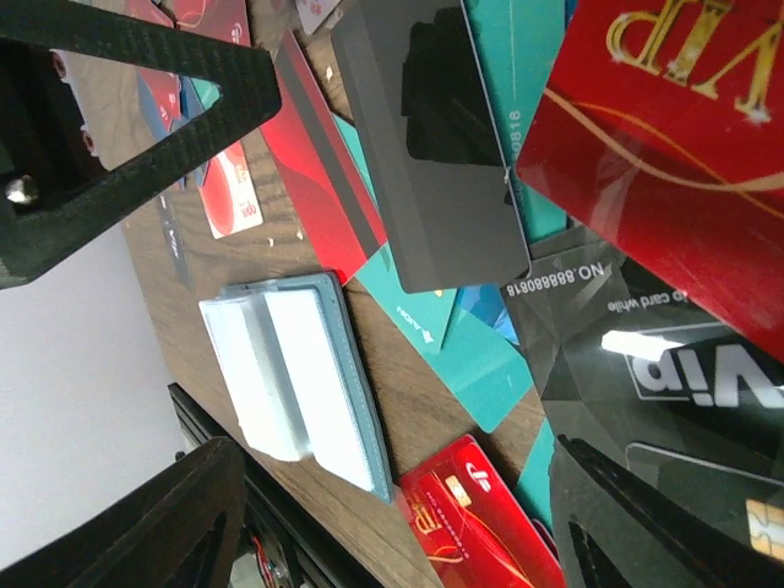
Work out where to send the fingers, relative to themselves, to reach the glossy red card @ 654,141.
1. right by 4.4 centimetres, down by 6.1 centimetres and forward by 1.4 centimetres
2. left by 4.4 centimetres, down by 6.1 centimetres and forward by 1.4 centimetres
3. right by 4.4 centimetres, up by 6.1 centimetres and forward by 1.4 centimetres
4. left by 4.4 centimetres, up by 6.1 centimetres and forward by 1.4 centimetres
3
